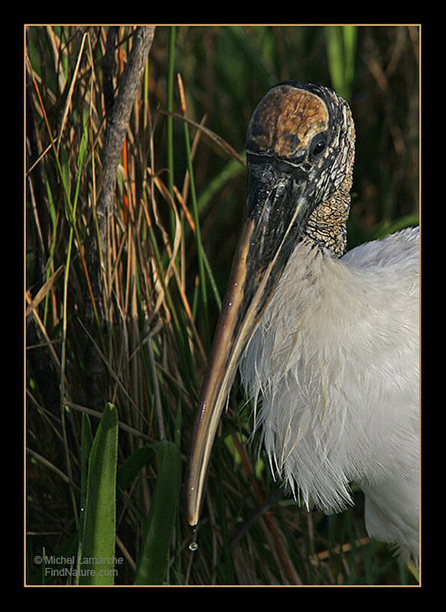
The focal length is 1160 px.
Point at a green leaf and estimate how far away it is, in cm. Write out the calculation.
Pixel: (100, 503)
Endpoints: (94, 584), (108, 404)
Span in the image = √((108 - 94)² + (584 - 404)²) = 181 px
Physical span ≈ 11.0 cm
Depth = focal length · physical span / span in the image = 1160 · 11.0 / 181 = 70.5 cm
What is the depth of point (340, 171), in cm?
71.3
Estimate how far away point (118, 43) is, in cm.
78.3
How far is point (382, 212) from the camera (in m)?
0.97
